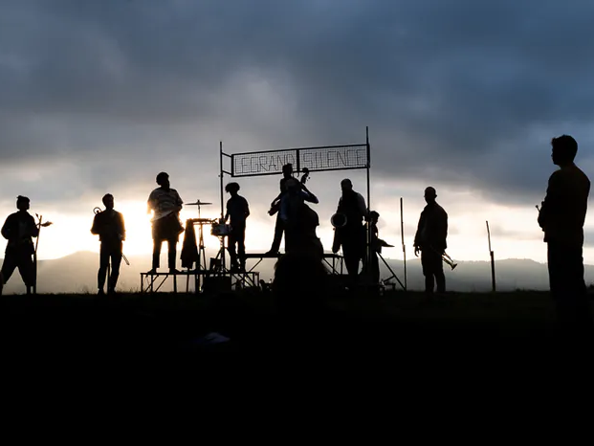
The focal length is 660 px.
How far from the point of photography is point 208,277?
1312 cm

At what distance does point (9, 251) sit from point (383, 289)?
740 centimetres

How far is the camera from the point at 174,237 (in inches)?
476

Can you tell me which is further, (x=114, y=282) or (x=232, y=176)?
(x=232, y=176)

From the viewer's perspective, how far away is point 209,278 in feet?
43.0

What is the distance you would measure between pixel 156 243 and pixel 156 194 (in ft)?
2.94

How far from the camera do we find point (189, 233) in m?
14.0

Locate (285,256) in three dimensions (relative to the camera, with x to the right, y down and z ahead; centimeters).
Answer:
(-6, 16, 328)

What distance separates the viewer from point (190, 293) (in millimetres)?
14279

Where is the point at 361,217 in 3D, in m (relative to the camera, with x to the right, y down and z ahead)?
(1.21, -0.10, 12.50)

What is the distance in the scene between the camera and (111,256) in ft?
37.6

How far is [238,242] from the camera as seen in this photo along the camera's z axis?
45.2 ft

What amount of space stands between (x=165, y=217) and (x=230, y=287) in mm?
2287

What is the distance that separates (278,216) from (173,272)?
2333mm

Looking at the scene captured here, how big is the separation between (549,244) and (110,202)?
7852mm

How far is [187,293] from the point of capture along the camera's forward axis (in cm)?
1414

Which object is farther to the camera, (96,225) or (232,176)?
(232,176)

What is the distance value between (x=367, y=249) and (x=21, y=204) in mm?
6575

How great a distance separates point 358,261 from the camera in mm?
12951

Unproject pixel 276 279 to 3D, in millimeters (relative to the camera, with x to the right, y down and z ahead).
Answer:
(-97, 276, 3203)

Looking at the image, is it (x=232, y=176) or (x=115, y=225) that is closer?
(x=115, y=225)
